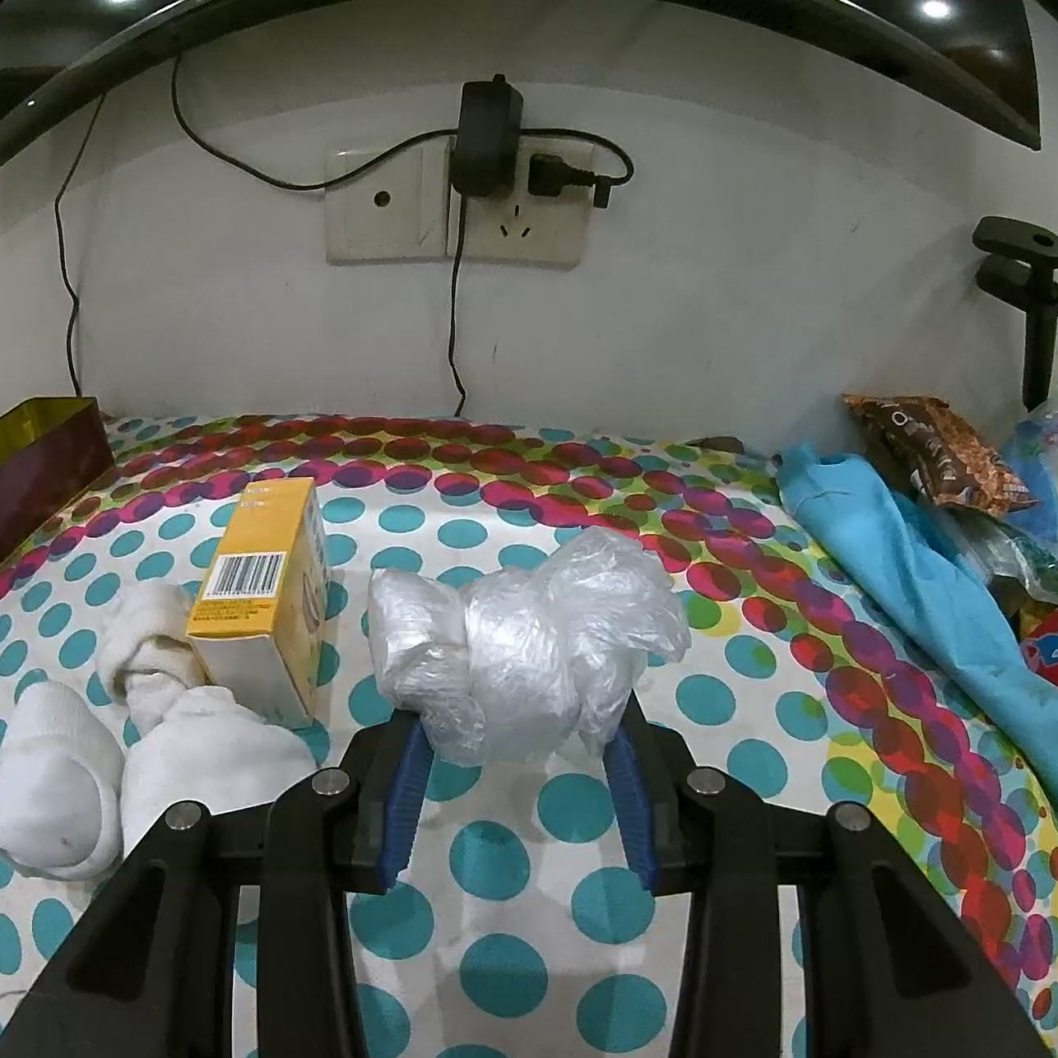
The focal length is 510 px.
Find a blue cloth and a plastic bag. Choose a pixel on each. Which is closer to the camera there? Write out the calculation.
Blue cloth: pixel (837, 500), depth ≈ 25.9 cm
Plastic bag: pixel (517, 660), depth ≈ 9.4 cm
Depths: 9.4 < 25.9
Closer to the camera: plastic bag
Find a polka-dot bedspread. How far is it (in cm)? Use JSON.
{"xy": [517, 946], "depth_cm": 10.8}
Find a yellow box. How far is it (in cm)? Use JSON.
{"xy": [261, 605], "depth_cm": 13.6}
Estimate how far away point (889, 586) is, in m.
0.213
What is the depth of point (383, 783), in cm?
7.6
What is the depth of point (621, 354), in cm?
32.0
